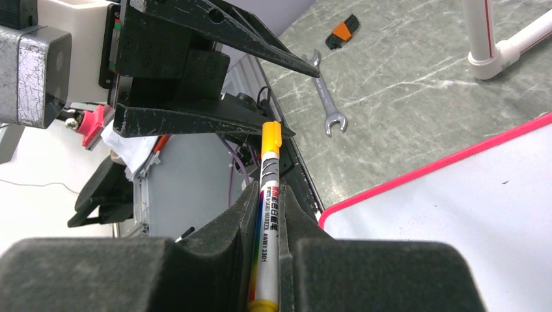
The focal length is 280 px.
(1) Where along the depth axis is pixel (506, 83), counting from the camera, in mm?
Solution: 372 mm.
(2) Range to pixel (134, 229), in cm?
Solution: 81.1 cm.
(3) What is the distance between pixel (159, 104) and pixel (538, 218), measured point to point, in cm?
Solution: 28.2 cm.
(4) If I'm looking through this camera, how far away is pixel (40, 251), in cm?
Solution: 3.4 cm.
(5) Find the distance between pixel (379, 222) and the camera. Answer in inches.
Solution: 10.2 in.
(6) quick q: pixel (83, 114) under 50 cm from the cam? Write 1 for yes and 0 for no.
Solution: 0
